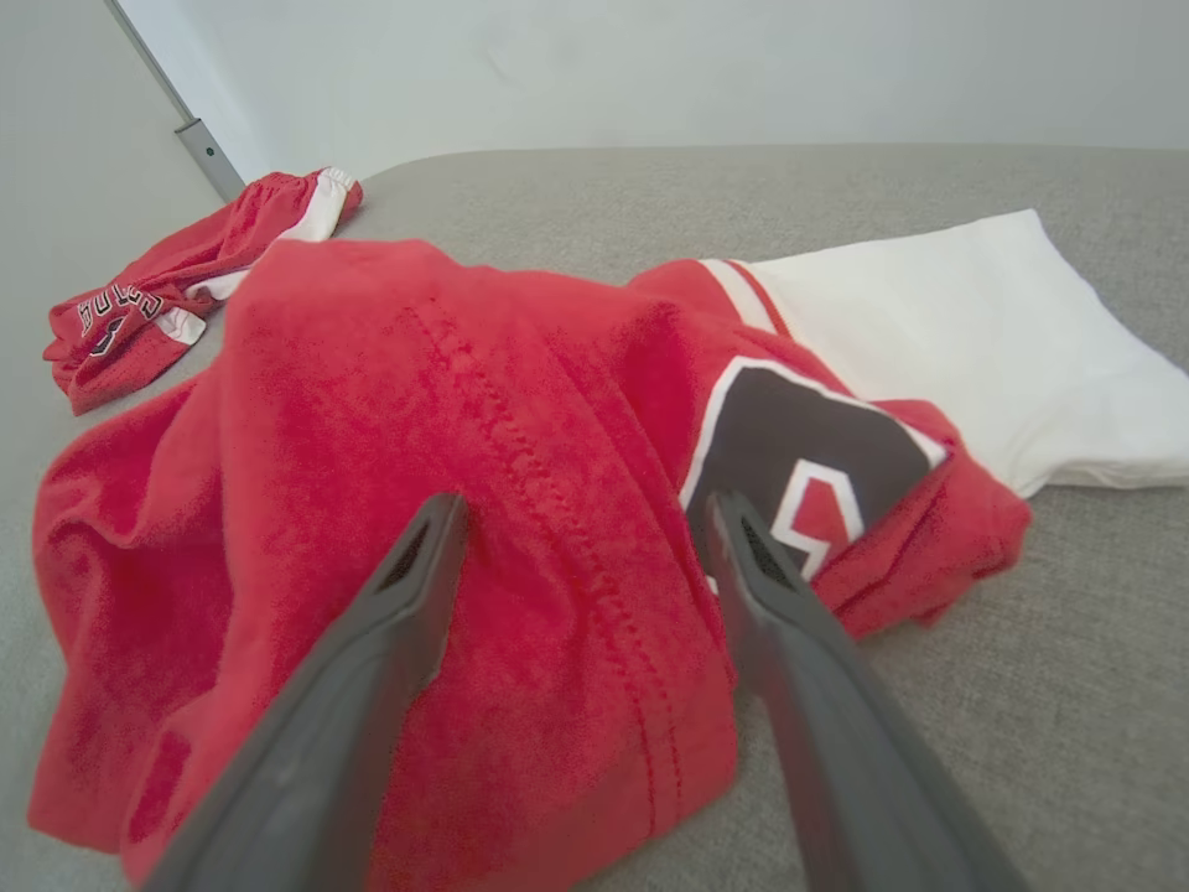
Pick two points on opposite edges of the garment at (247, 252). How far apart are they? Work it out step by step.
True span ≈ 21.6 cm
Endpoints: (54, 374), (358, 183)
Apparent span = √((358 - 54)² + (374 - 183)²) = 359 px
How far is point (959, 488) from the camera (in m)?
0.108
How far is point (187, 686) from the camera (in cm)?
13.3
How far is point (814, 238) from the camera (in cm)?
23.2
